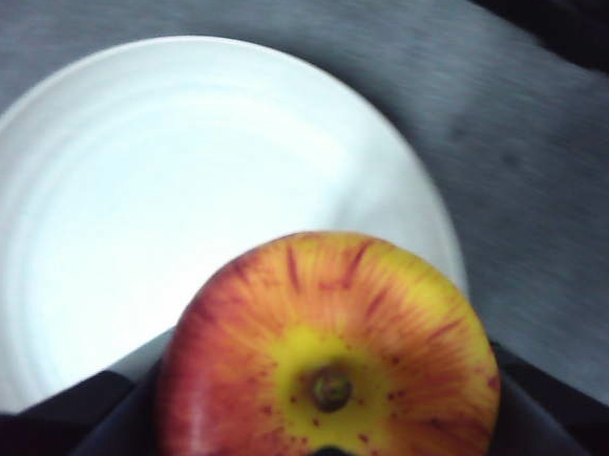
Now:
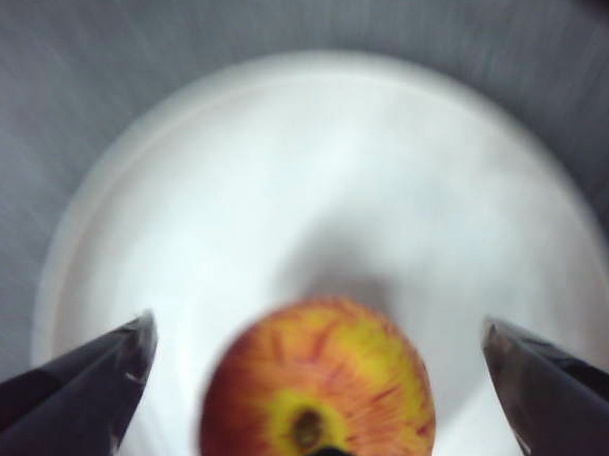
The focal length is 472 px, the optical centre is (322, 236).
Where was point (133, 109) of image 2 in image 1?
[11, 95]
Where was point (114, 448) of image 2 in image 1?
on the gripper
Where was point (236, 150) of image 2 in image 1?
[109, 123]
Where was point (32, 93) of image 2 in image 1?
out of view
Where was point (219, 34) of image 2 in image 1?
[85, 15]
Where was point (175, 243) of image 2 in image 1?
[62, 217]
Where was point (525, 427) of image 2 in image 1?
on the gripper
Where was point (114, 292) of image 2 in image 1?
[8, 268]
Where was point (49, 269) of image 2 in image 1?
out of view
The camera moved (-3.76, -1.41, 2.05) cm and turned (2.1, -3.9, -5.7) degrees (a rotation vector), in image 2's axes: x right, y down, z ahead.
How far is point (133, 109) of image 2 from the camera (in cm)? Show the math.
In image 1: (11, 95)
Lens distortion: small
With the camera's turn undone = (11, 95) rotated by (-2.1, 3.9, 5.7) degrees = (72, 92)
Shift in x = 72 − 133 = -61 px
Pixels from centre = 72 − 322 = -250 px
Depth = (focal length × move right − pixels from centre × move ahead) / shift = (472 × (-3.76) − (-250) × 2.05) / (-61) = (-1774.72 − (-512.5)) / (-61) = -1262.22 / (-61) = 20.7 cm
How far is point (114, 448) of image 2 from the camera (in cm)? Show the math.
In image 1: it moves with the camera, so can't triangulate
Estimated depth ≈ 11.0 cm
